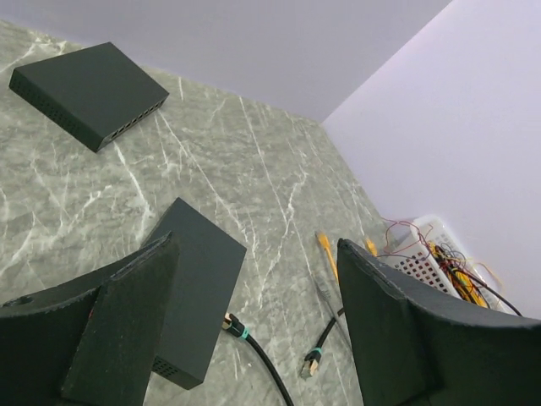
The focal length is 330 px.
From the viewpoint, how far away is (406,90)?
0.815m

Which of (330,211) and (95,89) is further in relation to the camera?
(330,211)

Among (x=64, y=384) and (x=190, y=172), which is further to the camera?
(x=190, y=172)

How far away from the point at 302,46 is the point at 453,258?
55.9cm

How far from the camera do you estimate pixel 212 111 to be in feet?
1.862

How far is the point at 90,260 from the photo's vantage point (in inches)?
11.10

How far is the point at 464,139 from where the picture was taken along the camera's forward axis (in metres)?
0.746

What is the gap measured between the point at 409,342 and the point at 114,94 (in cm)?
40.9

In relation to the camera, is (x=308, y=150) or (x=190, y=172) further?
(x=308, y=150)

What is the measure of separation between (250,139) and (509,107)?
55.7cm

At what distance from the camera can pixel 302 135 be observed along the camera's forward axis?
0.785 metres

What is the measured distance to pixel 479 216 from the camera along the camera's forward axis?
0.738 m

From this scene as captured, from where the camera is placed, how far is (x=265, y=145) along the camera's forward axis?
0.630 metres

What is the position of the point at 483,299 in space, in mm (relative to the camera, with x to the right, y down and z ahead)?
(430, 189, 659)

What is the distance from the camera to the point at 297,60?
66.9 centimetres

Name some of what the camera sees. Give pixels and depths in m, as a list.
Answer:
- plug (322,241): 0.539 m
- switch (84,85): 0.360 m

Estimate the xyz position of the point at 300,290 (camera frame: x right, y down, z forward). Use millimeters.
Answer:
(42, 116, 450)

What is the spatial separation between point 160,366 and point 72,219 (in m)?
0.149
